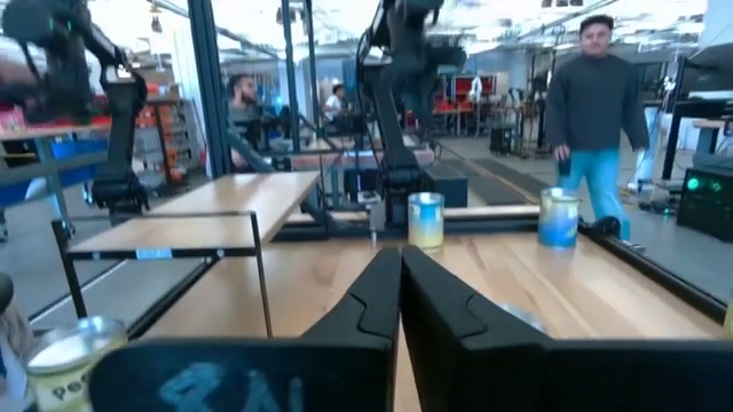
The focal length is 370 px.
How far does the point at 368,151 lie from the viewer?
2.077 metres

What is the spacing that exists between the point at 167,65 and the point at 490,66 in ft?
14.280

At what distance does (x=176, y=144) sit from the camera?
4.979m

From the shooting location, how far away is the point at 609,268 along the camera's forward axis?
1.925 feet

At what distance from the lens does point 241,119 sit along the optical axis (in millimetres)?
2170

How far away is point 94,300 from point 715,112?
5.070 meters

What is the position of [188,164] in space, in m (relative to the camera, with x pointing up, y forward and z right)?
(0.551, 5.075, -2.433)

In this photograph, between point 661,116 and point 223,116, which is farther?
point 661,116

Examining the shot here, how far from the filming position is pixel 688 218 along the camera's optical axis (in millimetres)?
3125

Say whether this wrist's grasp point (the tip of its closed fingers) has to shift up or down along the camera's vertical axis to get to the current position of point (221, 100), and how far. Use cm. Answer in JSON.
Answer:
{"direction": "up", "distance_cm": 22.8}

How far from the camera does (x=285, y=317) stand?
500mm

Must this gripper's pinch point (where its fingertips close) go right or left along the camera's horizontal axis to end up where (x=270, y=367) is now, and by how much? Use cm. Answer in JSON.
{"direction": "left", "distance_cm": 1.9}

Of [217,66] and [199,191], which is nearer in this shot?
[199,191]

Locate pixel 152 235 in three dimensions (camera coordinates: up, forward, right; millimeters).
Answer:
(-34, 404, -233)

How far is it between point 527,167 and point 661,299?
511.4 centimetres

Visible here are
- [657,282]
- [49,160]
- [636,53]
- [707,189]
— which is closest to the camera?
[657,282]

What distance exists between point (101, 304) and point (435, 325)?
2.814 m

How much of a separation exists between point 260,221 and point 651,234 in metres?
3.590

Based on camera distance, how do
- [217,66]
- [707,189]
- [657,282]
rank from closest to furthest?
1. [657,282]
2. [217,66]
3. [707,189]

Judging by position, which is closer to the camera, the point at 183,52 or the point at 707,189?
the point at 707,189

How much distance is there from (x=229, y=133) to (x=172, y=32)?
5.082 meters

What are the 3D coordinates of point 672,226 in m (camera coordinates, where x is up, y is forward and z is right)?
(-0.189, 3.173, 2.661)

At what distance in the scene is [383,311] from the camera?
0.066 metres

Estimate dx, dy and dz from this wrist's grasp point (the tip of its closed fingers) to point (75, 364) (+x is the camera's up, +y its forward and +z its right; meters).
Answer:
(-0.104, 0.170, -0.231)

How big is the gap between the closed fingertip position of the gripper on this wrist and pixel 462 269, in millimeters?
536

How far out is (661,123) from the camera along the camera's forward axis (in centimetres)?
368.9

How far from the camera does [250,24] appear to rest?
428.2cm
